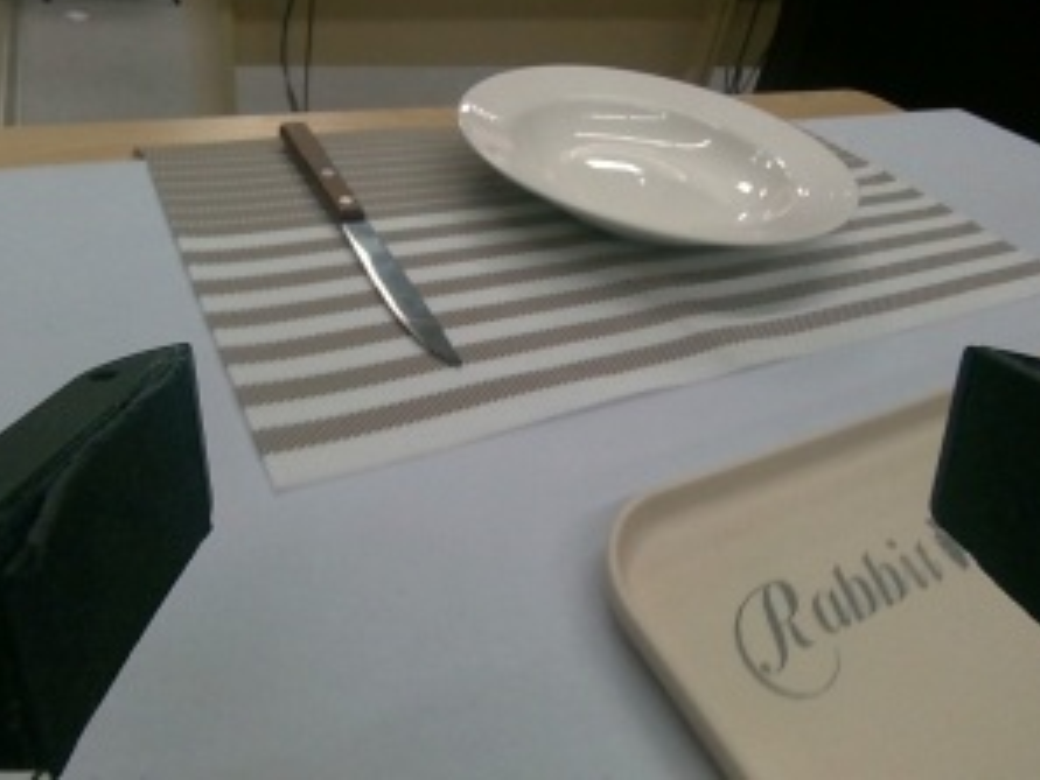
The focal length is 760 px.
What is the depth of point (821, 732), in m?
0.19
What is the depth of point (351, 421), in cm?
25.6
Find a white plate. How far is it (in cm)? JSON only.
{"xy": [646, 152], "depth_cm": 45.5}
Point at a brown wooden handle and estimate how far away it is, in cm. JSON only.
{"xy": [337, 197], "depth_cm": 35.6}
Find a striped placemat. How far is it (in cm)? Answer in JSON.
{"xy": [590, 316], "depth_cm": 32.6}
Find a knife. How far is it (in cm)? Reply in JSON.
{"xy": [400, 295], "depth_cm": 31.4}
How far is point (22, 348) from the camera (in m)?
0.26
